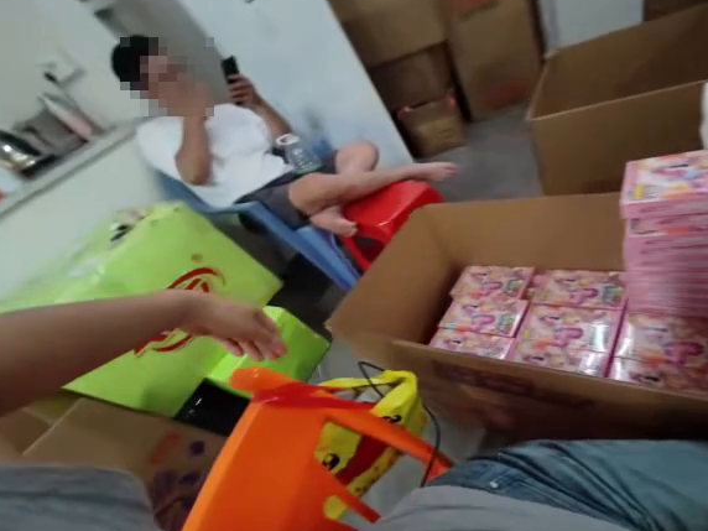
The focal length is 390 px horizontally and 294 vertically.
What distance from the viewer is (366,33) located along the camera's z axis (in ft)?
6.415

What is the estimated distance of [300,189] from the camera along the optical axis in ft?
4.052

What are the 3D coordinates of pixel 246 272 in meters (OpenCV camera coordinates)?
(-0.330, 0.037, 1.259)

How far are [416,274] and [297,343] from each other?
0.632m

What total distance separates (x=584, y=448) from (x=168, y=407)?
3.671 ft

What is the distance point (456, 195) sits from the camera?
200.2cm

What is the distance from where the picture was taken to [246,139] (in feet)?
5.012

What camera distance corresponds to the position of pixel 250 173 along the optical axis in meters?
1.471

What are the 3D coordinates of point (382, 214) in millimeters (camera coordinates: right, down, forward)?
(98, -210, 1316)

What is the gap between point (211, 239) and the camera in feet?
3.997

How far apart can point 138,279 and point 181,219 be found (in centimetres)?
24.9

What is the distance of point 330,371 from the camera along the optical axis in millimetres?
1326

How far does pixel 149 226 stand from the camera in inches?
43.57

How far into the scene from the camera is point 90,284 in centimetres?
98.8

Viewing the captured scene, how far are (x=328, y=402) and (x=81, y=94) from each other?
172.6 cm

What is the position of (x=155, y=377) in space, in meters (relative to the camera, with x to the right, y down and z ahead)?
(-0.551, 0.416, 1.099)
